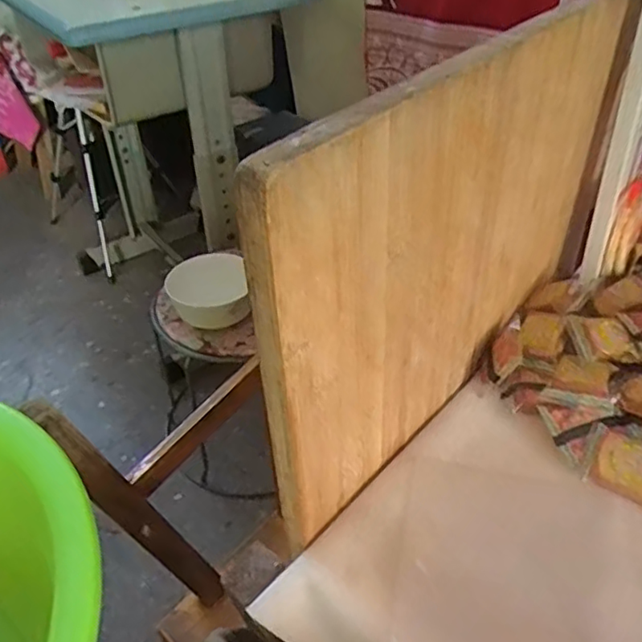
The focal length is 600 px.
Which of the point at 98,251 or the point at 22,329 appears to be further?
the point at 98,251

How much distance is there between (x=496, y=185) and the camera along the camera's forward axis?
0.410 meters

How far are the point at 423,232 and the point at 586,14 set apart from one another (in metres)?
0.204

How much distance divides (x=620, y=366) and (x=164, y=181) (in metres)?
1.220

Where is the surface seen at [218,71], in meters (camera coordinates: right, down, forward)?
(-0.156, -0.378, 0.906)

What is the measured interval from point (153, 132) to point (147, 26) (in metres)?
0.797

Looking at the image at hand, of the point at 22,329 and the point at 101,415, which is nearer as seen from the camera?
the point at 101,415

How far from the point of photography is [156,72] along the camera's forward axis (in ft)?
2.867

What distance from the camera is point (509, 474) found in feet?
1.447

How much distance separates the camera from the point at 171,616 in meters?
0.806

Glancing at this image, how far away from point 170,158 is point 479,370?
1112mm

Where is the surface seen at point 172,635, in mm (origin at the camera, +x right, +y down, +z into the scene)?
(-194, 412, 801)

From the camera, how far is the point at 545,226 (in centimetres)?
52.1

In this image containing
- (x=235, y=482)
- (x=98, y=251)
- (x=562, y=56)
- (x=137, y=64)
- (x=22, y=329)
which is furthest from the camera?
(x=98, y=251)

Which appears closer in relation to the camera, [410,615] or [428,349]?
[410,615]

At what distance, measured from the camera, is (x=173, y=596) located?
87.5 centimetres

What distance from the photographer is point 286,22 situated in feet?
3.762

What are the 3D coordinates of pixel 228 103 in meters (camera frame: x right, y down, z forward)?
(-0.146, -0.345, 0.948)

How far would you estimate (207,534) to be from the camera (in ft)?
3.207

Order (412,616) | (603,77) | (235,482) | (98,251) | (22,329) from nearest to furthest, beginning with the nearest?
1. (412,616)
2. (603,77)
3. (235,482)
4. (22,329)
5. (98,251)

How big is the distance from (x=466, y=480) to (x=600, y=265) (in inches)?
10.24

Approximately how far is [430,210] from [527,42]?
0.386 feet

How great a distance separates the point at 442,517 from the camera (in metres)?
0.413
